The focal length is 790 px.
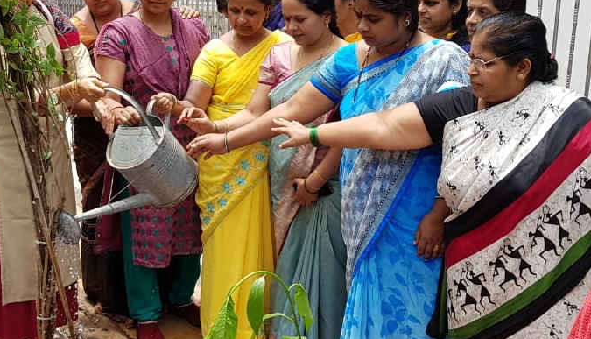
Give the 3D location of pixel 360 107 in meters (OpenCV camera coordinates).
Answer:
(0.24, -0.23, 2.90)

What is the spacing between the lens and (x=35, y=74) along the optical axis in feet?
8.04

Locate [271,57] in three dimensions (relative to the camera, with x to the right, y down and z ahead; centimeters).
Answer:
(-10, -48, 338)

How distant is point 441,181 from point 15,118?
1355 millimetres

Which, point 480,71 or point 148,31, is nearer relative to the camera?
point 480,71

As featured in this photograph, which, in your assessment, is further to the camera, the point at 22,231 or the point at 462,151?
the point at 22,231

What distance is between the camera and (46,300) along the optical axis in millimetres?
2596

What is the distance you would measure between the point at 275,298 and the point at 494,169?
1.42 metres

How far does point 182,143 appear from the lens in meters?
3.66

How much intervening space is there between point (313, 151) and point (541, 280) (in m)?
1.26

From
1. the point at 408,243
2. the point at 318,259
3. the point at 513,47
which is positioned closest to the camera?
the point at 513,47

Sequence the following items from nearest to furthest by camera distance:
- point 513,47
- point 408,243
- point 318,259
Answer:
point 513,47 → point 408,243 → point 318,259

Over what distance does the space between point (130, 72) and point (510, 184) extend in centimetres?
191

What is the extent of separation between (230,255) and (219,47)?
36.6 inches

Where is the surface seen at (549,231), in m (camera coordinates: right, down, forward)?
(0.75, 0.18, 2.34)

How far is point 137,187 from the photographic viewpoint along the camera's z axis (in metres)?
2.85

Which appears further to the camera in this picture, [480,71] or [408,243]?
[408,243]

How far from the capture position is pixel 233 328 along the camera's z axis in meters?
1.82

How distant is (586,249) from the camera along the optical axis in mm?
2306

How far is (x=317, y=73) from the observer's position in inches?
123

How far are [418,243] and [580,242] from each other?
1.98 ft

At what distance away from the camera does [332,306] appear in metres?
3.32

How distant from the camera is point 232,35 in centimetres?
359
